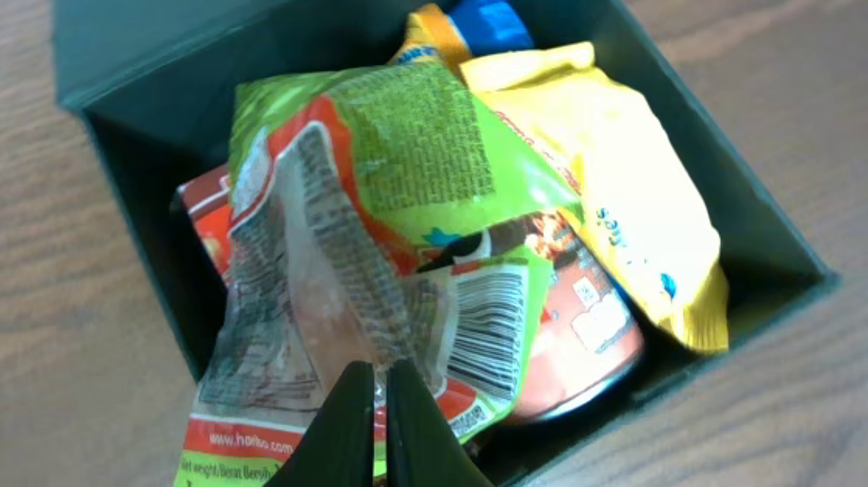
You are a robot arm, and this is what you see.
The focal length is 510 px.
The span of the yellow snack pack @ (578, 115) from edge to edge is 1.7 inches.
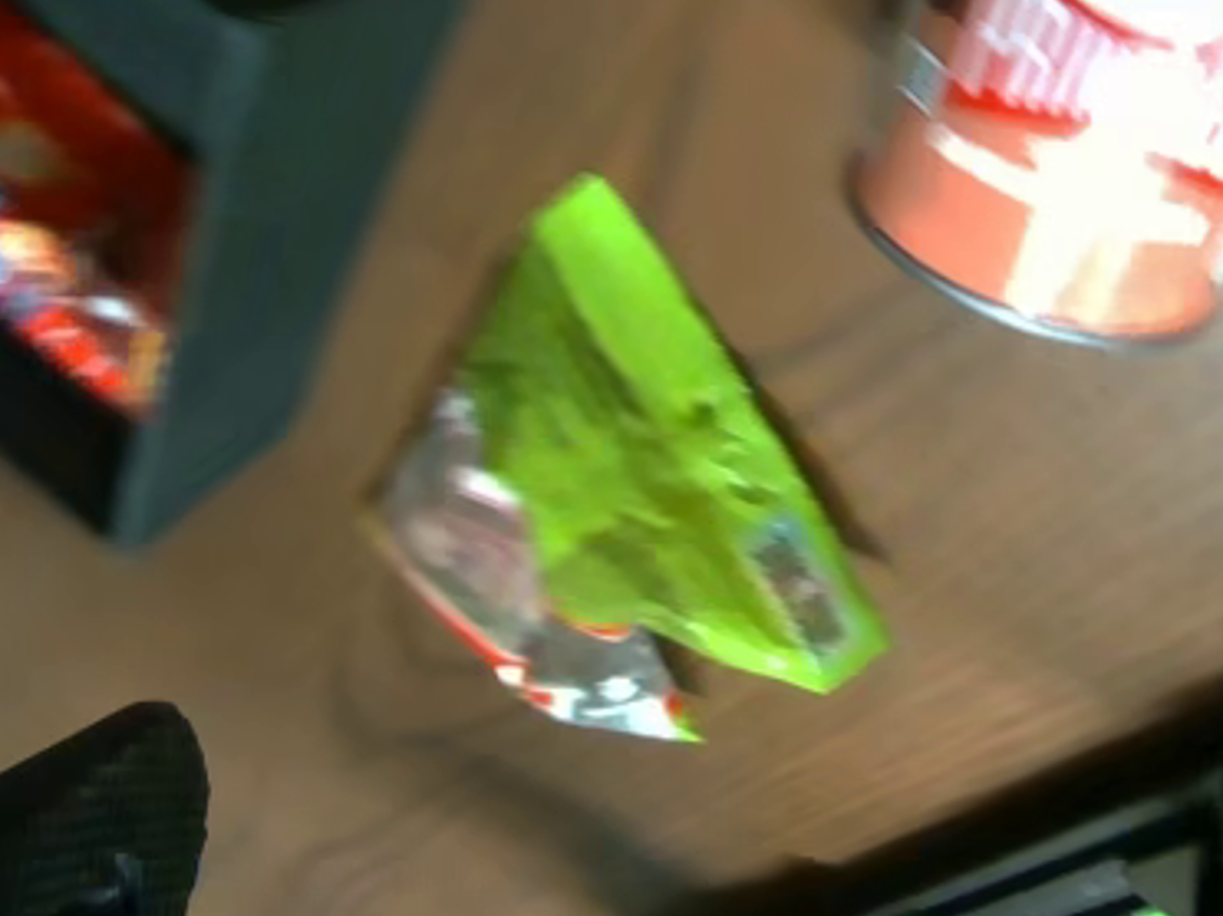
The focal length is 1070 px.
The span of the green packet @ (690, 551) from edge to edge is 2.5 inches.
